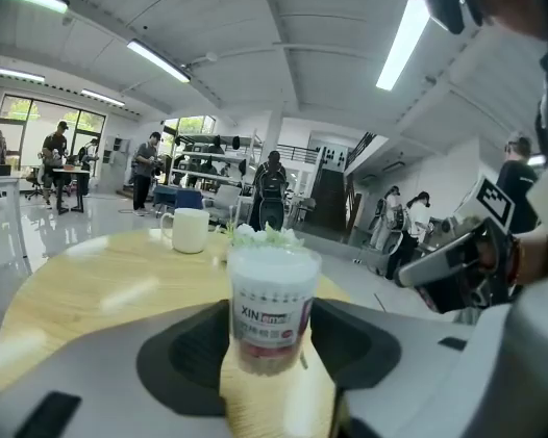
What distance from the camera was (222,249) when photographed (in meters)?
0.395

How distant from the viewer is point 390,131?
252.6 centimetres

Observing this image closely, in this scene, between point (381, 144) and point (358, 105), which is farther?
point (381, 144)

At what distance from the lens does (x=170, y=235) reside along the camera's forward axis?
1.257 ft

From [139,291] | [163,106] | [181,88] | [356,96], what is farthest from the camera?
[163,106]

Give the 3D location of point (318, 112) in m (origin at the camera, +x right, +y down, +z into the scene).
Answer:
(0.906, -2.148, 2.798)

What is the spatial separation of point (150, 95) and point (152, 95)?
0.068m

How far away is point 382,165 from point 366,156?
39.15 inches

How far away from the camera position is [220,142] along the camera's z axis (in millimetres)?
2843

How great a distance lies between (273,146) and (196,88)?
201.0cm

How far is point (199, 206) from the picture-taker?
9.555 ft

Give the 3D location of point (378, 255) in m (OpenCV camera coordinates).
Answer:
(2.067, 0.706, 2.753)

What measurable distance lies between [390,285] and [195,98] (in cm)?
551.9

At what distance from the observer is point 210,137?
2884 millimetres

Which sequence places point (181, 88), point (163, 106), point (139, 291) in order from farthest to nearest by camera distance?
point (163, 106)
point (181, 88)
point (139, 291)

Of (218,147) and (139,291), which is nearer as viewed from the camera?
(139,291)

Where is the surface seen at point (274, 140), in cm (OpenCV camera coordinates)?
(2.0, -162.2, 307.6)

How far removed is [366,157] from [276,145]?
2846 millimetres

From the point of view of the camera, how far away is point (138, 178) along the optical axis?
2433 millimetres

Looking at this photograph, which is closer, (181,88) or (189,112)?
(181,88)

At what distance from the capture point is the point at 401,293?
1834 millimetres

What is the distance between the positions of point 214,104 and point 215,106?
0.066 meters

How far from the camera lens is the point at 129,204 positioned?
2952 mm
